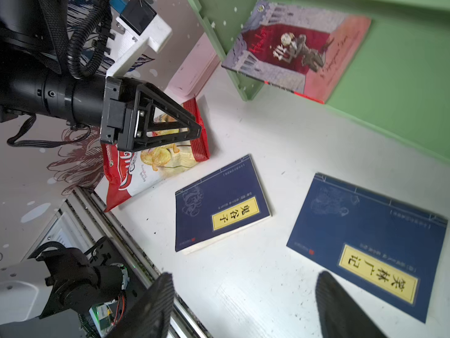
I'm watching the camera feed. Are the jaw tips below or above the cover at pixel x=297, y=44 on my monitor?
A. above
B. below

B

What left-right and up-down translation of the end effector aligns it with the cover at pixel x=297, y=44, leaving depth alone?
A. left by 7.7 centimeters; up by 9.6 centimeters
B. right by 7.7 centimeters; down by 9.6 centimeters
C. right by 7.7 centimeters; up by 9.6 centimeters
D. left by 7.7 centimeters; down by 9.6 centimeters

C

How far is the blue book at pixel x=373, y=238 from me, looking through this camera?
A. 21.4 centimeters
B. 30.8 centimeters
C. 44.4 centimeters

B

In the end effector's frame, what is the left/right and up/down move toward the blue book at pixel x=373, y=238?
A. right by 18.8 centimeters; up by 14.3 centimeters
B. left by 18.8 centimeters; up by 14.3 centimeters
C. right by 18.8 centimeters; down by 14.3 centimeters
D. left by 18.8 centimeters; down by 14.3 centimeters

C

